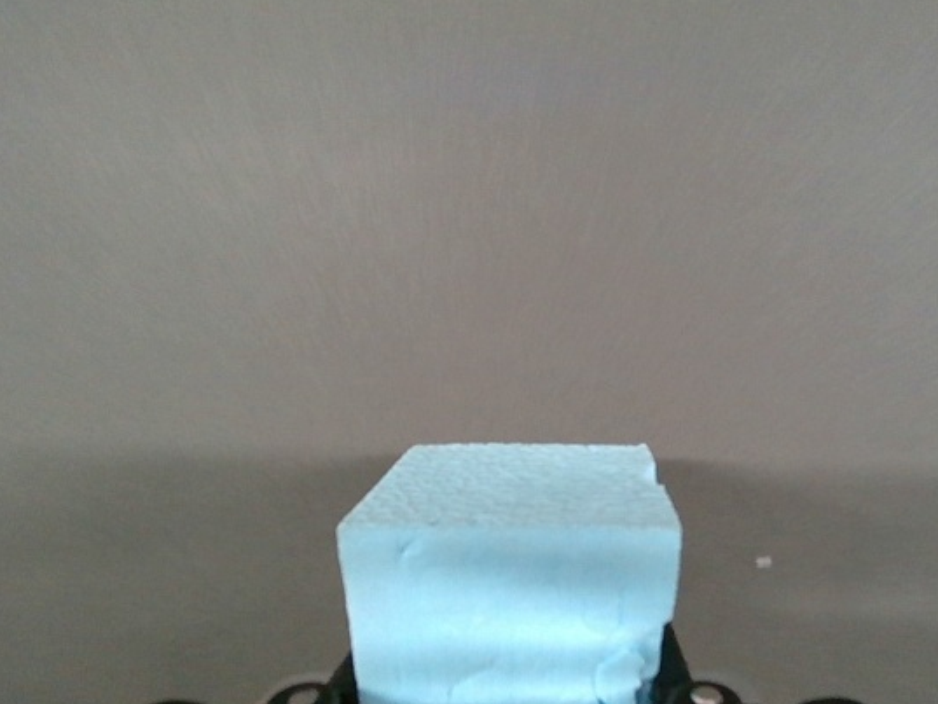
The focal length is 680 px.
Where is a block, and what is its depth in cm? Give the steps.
Location: (510, 570)
Edge pixels: (351, 634), (661, 634)
Apparent size = 661 - 351 = 310 px
Actual size: about 5.4 cm
Depth = focal length * actual size / apparent size = 680 * 5.4 / 310 = 11.8 cm
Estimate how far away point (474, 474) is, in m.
0.151
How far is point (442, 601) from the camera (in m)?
0.112
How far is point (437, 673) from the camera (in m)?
0.116
